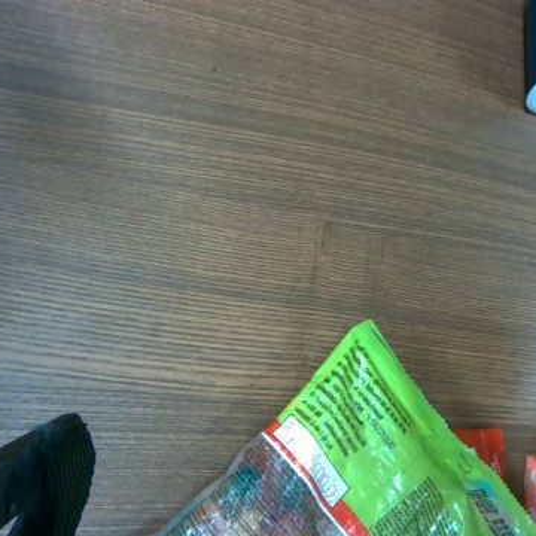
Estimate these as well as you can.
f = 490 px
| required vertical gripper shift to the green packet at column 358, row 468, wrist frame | 11 centimeters down. |
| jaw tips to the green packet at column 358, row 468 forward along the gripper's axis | 9 centimeters. |
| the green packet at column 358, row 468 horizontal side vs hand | Right. |
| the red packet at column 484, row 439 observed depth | 27 centimeters. |
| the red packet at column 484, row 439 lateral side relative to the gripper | Right. |
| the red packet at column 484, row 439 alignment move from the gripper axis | 8 centimeters right, then 13 centimeters down. |
